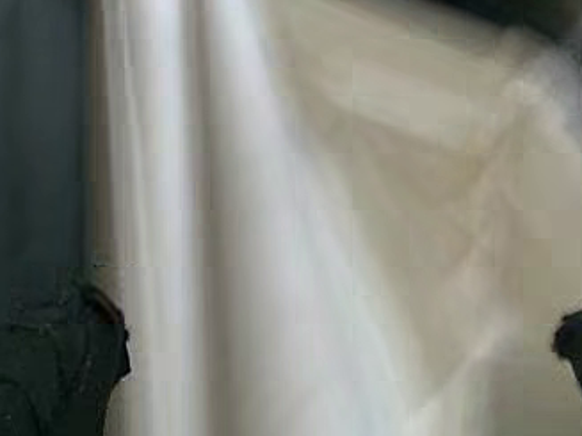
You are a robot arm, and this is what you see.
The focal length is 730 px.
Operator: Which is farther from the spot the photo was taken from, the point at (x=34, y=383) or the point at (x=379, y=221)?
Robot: The point at (x=379, y=221).
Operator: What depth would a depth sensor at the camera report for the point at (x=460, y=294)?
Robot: 31.8 centimetres.
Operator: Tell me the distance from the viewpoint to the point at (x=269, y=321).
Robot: 18.2 centimetres.
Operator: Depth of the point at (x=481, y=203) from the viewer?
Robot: 38.6 centimetres.
